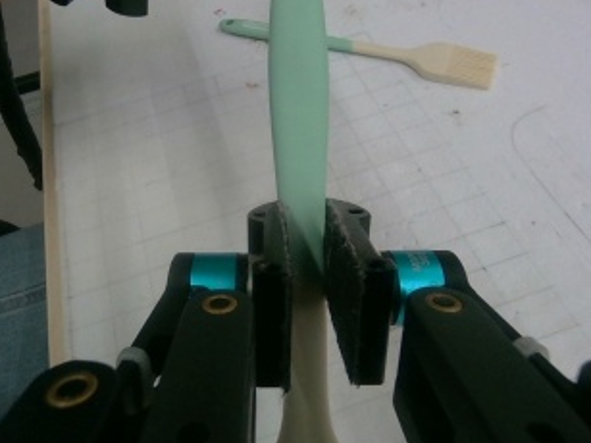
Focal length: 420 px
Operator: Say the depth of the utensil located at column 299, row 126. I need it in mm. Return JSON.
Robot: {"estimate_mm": 98}
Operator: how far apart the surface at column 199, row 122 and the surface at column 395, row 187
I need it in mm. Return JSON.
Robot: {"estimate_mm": 138}
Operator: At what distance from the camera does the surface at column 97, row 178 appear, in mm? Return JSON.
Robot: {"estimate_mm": 265}
